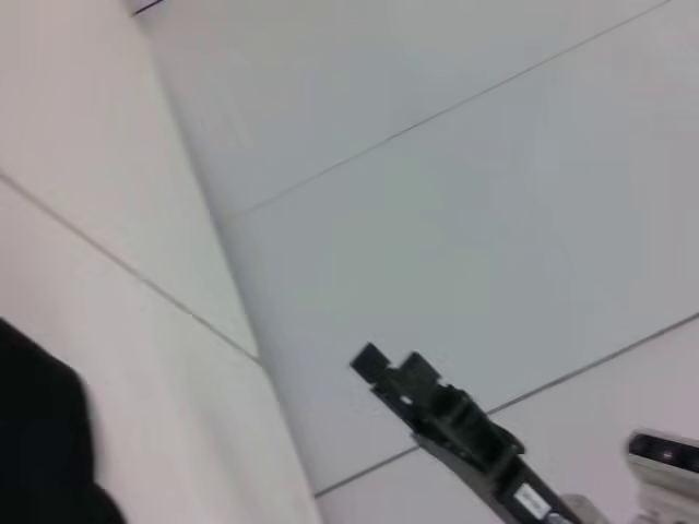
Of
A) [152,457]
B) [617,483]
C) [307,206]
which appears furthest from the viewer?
[307,206]

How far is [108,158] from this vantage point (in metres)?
0.53

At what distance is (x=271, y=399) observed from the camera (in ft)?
2.27

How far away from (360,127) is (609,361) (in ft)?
1.34

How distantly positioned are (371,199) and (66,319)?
0.51 meters

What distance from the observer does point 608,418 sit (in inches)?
26.97

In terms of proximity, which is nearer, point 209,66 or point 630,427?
point 630,427

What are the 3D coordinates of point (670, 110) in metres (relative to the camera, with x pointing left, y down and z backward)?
(-0.377, -0.178, -0.773)

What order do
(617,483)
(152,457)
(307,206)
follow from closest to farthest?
(152,457) < (617,483) < (307,206)

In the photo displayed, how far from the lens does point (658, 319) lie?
2.307 feet

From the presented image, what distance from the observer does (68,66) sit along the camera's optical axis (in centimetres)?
54.8

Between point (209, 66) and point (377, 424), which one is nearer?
point (377, 424)

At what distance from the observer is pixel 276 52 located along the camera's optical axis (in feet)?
3.00

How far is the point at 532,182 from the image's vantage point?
779mm

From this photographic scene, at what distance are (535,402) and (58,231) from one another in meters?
0.51

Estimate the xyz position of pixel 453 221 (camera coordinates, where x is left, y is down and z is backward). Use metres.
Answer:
(-0.132, -0.053, -0.789)

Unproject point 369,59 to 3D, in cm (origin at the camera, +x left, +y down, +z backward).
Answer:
(-3.6, -27.2, -87.9)

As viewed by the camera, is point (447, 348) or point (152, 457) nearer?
point (152, 457)

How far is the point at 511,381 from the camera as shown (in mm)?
718

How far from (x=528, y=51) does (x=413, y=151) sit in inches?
7.34

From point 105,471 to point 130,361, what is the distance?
93mm

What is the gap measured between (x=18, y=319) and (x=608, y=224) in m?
0.62

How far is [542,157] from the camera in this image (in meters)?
0.79
